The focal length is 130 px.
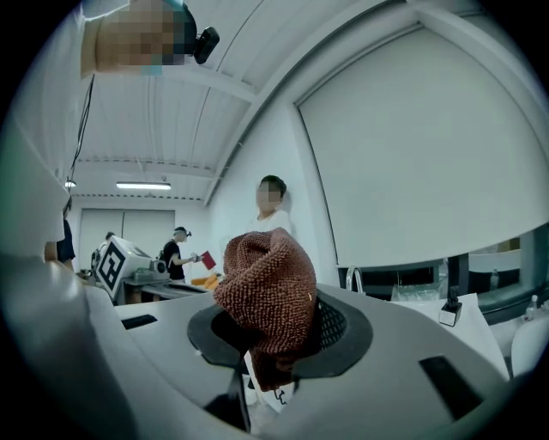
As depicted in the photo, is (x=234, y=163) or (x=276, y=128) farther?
(x=234, y=163)

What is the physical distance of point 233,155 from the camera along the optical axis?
7.072 ft

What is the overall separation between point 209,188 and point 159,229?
2.07 meters

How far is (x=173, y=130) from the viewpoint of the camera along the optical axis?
4.686ft

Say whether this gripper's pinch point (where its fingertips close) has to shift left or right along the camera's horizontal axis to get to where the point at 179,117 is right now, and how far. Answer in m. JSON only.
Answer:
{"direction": "left", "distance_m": 1.330}

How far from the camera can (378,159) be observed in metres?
0.63

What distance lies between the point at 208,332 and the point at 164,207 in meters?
4.60

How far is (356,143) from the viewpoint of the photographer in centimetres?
73.8

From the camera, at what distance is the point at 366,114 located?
2.141 feet

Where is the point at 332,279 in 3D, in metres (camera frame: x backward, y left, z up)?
(-0.807, -0.380, -0.425)

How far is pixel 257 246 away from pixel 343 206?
0.88m

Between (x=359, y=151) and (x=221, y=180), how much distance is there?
262.0cm

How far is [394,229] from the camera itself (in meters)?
0.56

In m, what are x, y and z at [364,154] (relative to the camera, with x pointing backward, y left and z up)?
(-0.698, -0.566, 0.409)

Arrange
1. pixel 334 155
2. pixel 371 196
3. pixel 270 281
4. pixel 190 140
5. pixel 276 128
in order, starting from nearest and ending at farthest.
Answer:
pixel 270 281
pixel 371 196
pixel 334 155
pixel 276 128
pixel 190 140

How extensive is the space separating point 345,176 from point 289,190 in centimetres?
42.3

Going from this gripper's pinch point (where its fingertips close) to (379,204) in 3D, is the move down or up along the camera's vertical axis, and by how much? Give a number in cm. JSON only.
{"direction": "up", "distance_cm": 12.7}

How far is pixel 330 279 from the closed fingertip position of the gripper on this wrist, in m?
0.86

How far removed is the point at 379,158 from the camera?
62.6 centimetres

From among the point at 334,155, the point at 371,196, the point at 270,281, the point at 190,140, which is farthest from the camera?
the point at 190,140

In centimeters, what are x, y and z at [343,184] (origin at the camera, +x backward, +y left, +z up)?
(-82.4, -45.6, 23.0)

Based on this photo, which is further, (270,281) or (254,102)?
(254,102)

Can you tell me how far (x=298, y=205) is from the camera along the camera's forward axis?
923mm

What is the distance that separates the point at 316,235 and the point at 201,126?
2.14m

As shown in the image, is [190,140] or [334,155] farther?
[190,140]

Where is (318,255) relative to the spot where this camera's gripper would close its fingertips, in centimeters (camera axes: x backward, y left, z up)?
(-66.9, -26.7, -18.3)

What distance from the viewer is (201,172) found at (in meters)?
2.46
